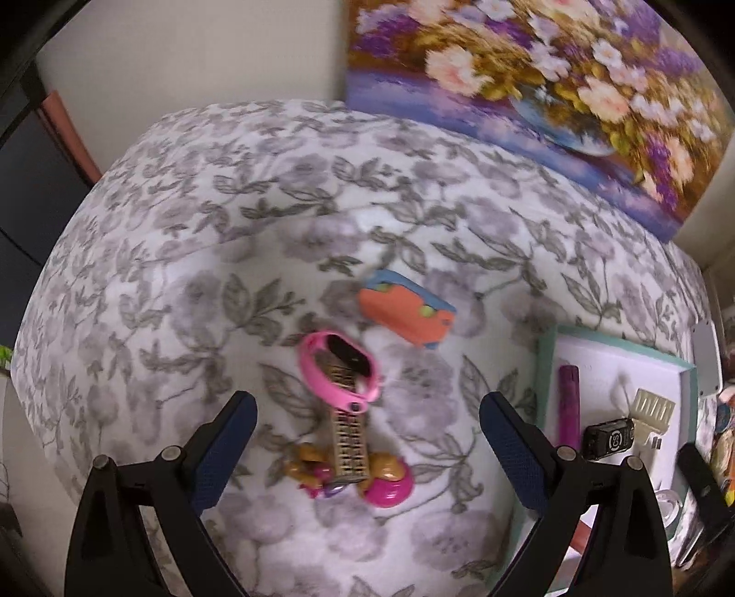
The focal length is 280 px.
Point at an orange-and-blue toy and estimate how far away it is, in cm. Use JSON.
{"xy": [394, 301], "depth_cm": 20.5}
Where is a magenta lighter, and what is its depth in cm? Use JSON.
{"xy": [568, 372], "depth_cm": 18.9}
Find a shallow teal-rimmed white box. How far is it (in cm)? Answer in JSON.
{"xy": [606, 361], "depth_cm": 19.9}
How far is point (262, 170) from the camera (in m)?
0.293
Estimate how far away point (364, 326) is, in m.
0.220
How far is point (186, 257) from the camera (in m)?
0.242
